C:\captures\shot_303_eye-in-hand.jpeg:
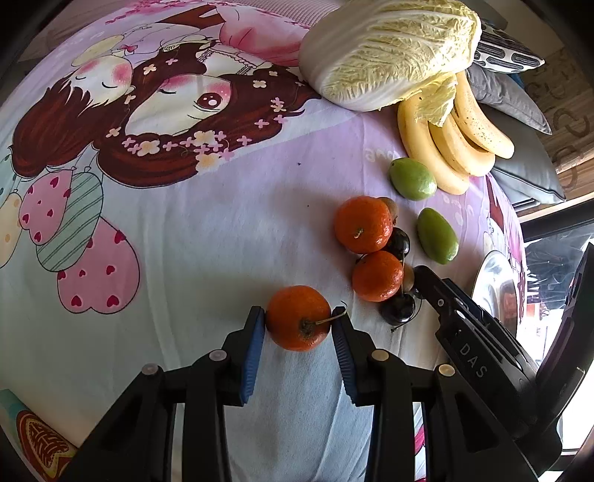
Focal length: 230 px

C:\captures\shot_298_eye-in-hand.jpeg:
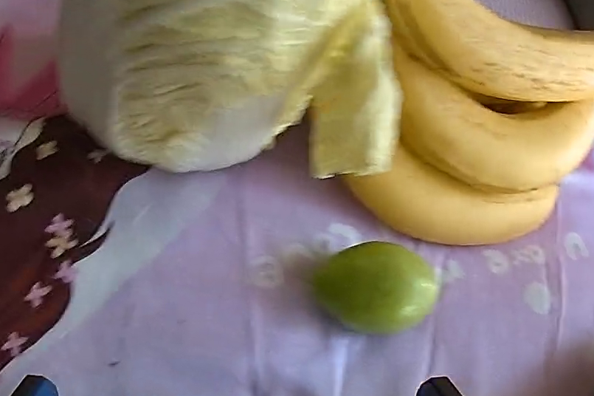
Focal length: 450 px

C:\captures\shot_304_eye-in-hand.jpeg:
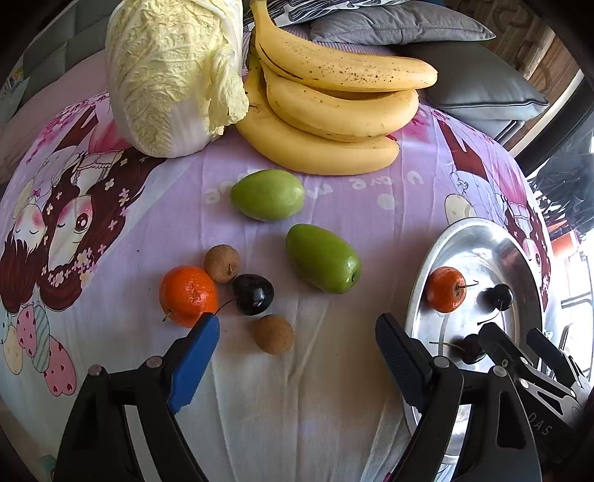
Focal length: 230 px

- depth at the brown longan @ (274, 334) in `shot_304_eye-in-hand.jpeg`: 132 millimetres.
